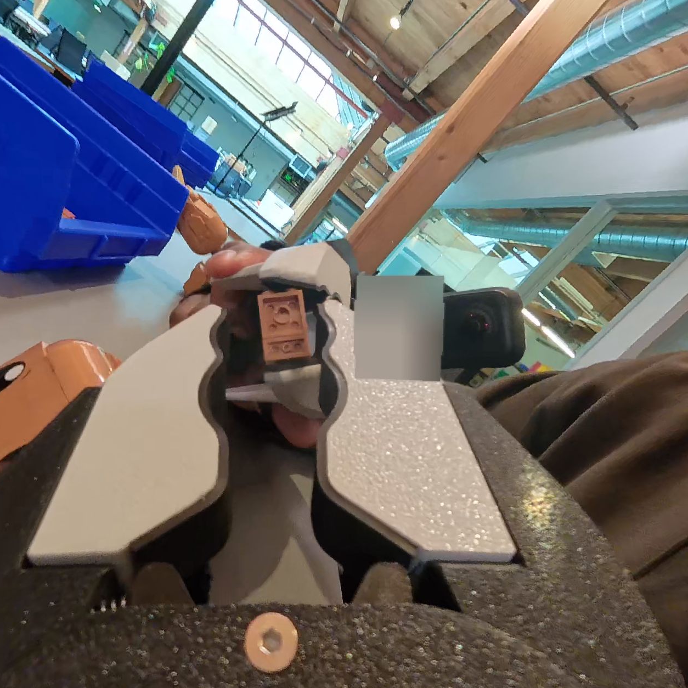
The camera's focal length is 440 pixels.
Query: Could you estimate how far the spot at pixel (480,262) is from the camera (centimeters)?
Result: 436.2 cm
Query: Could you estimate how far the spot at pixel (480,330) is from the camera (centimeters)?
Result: 25.9 cm
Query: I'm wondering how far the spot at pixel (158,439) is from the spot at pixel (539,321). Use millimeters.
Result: 5006 mm
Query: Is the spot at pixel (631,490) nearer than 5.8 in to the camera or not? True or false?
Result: false
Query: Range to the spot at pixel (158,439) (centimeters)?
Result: 7.6 cm
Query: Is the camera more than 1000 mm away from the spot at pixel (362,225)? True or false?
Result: true
